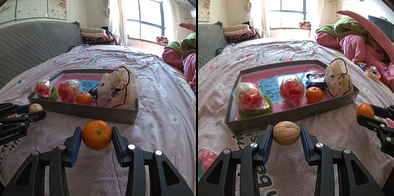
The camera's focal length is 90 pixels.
Which lies at a shorter distance from the camera: the grey tray at (289, 116) or the walnut at (286, 133)?
Answer:
walnut
closer to camera: the dark blue snack packet at (315, 80) or the green knitted mat at (259, 113)?
Answer:
green knitted mat
The walnut at (286, 133) and the dark blue snack packet at (315, 80): distance? (Unit: inches)
Answer:
6.6
Depth to point (327, 49), please. (Unit: inches)
Answer:
23.2
From where this photo was taken, how far away is point (328, 69)? (Unit: inches)
Answer:
8.0
